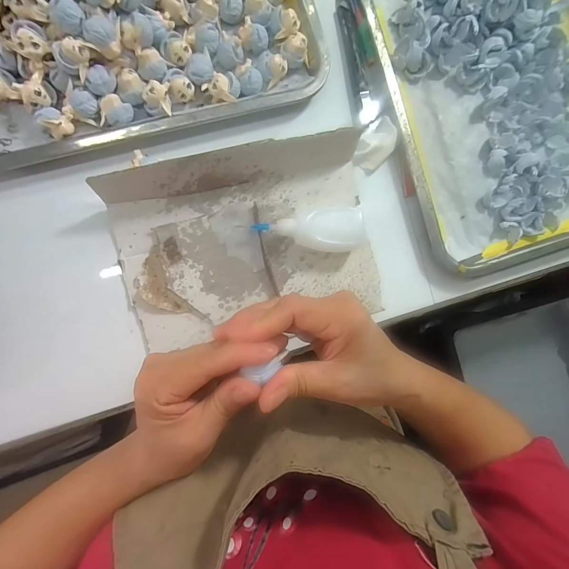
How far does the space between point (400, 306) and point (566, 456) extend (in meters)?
0.636

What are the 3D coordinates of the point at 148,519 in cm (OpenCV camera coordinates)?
(-8.7, 15.0, 21.7)

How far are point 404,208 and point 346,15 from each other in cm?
20.7

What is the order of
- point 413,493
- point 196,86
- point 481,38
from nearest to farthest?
1. point 413,493
2. point 196,86
3. point 481,38

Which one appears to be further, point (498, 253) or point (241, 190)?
point (498, 253)

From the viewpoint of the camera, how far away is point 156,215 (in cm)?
31.3

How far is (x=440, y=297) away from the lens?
358 mm

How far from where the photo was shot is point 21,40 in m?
0.261

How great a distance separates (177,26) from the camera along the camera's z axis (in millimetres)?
311

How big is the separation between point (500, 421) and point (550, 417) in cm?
53.5

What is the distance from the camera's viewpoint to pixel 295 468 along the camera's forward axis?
18.7 centimetres

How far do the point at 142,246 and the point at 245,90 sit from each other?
0.174 meters

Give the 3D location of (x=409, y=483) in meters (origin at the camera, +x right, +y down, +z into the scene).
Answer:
(0.085, 0.135, 0.231)

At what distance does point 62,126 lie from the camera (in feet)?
0.942

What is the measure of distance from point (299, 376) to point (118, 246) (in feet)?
0.680

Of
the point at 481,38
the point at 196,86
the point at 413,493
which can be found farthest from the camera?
the point at 481,38

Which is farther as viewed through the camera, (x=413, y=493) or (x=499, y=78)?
(x=499, y=78)

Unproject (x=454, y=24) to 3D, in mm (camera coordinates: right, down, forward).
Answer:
(170, -260, 340)

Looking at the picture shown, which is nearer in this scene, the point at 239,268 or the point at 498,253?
the point at 239,268

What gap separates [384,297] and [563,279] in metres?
0.438

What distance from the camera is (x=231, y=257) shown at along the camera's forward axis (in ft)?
1.055

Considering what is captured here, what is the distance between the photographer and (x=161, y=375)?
0.208 meters

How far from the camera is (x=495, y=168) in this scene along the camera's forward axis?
1.185 feet
